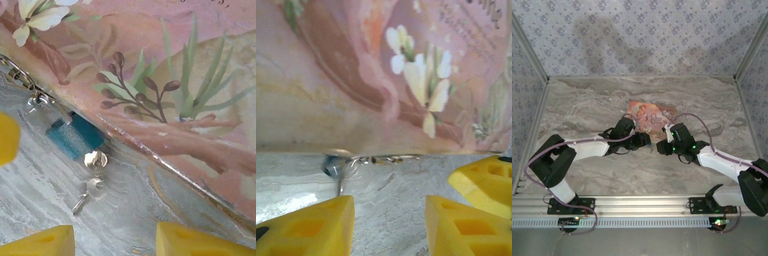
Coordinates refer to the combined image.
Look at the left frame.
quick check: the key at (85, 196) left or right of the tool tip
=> left
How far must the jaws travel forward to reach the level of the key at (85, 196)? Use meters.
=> 0.065
